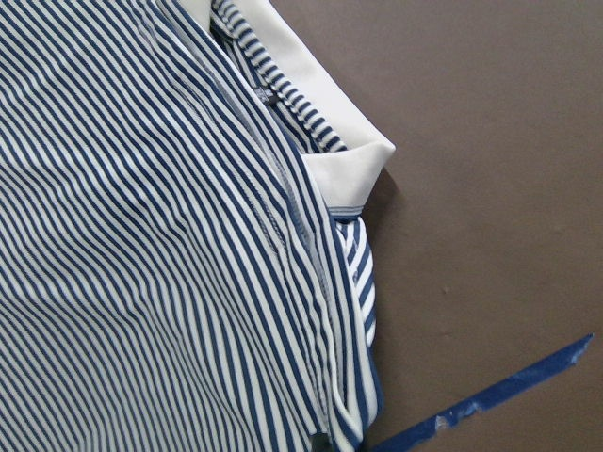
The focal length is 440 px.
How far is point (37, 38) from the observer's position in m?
0.29

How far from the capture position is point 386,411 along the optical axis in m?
0.24

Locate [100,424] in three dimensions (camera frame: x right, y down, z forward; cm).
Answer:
(-13.4, 13.3, 28.9)

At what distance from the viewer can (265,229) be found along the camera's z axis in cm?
22.9

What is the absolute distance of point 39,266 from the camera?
0.29m

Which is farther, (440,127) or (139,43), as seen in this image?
(139,43)

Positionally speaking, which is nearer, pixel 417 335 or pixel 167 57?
pixel 417 335

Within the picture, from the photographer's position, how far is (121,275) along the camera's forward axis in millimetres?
275

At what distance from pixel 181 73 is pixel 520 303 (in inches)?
8.93

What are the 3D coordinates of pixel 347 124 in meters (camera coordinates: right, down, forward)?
(0.023, -0.052, 0.226)

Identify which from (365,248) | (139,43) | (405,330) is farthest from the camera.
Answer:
(139,43)

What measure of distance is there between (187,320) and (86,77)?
0.565 ft

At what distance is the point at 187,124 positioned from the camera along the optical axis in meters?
0.25

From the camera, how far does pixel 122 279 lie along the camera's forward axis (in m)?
0.27

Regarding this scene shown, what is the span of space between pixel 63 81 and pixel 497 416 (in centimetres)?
33.4

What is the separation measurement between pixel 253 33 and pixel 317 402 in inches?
7.76

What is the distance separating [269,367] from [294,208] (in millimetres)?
81

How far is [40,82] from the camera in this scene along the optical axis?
11.74 inches

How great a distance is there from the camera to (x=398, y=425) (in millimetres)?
236

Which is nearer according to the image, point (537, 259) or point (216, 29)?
point (537, 259)

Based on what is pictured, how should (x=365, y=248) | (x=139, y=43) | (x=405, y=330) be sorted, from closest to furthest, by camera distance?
1. (x=365, y=248)
2. (x=405, y=330)
3. (x=139, y=43)

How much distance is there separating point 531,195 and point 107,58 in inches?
10.43

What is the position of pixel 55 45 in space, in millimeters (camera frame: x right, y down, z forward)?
(-166, -120, 291)
